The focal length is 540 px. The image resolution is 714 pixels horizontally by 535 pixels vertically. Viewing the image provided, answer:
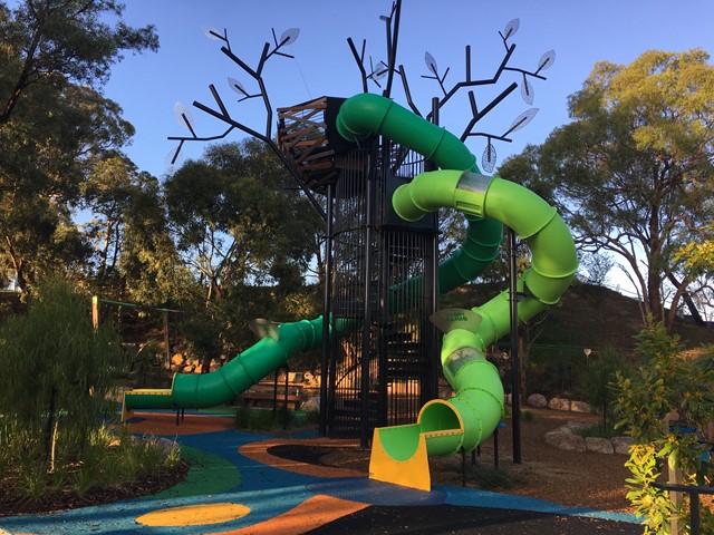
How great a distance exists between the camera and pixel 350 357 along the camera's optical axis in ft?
41.9

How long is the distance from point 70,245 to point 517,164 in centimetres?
2327

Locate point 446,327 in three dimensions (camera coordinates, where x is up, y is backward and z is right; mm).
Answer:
(-1025, -9219, 1543)

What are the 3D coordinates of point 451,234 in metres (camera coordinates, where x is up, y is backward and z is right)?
(1.52, -24.84, 4.36)

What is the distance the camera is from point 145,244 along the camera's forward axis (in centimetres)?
2277

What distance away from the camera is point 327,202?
12805 mm

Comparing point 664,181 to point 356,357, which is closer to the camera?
point 356,357

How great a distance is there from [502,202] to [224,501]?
5622mm

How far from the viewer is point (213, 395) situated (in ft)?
38.4

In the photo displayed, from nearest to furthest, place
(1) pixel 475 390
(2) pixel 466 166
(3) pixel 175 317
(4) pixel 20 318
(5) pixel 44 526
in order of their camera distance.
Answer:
(5) pixel 44 526
(4) pixel 20 318
(1) pixel 475 390
(2) pixel 466 166
(3) pixel 175 317

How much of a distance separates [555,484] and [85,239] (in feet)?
94.6

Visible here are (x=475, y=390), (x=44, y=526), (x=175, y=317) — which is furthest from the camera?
(x=175, y=317)

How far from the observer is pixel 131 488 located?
6223mm

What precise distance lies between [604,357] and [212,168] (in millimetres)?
16680

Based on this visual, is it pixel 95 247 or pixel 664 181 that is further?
pixel 95 247

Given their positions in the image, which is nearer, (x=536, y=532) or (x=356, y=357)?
(x=536, y=532)

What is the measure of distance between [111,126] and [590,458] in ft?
100.0

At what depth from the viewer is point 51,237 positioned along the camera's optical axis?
27516 millimetres

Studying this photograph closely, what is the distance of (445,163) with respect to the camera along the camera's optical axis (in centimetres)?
987

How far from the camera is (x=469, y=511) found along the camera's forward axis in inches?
228

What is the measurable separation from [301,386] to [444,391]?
17.9 ft

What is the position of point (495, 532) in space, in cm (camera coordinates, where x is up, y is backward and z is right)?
(-250, -507, 131)

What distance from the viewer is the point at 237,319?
818 inches
